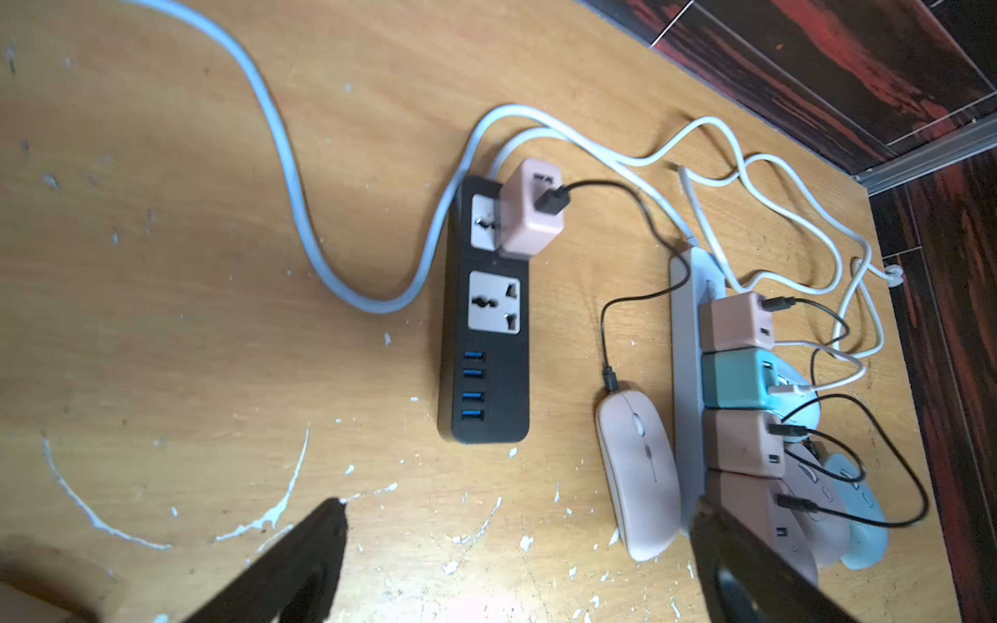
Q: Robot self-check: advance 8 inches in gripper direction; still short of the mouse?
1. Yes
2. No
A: 2.
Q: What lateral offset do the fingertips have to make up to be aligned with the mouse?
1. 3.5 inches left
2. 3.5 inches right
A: 2.
